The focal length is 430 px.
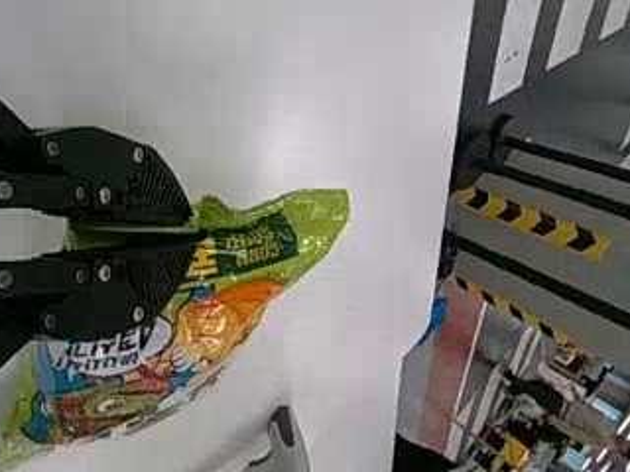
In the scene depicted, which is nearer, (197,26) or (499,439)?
(197,26)

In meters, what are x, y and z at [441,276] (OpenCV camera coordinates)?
(0.795, 0.253, 2.659)

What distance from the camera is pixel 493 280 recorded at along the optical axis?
8.475 ft

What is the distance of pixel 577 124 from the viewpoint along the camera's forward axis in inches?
146.70

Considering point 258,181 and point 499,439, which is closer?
point 258,181

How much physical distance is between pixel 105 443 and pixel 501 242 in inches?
95.93

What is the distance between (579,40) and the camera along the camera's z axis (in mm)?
2848

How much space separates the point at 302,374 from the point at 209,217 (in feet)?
1.127

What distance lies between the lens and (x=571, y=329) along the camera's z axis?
7.634ft

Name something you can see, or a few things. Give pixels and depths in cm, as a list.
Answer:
- green bag [241,305]: 23.2 cm

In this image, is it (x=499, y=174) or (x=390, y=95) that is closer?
(x=390, y=95)

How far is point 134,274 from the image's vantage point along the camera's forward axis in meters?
0.154

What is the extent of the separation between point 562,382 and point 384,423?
9255 millimetres

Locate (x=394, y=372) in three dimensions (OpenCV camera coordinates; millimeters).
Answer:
(160, 275, 855)

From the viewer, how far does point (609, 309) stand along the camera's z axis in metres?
1.347

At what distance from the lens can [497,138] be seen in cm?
252.1

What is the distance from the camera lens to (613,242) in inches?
81.10

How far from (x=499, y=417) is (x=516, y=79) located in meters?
8.129
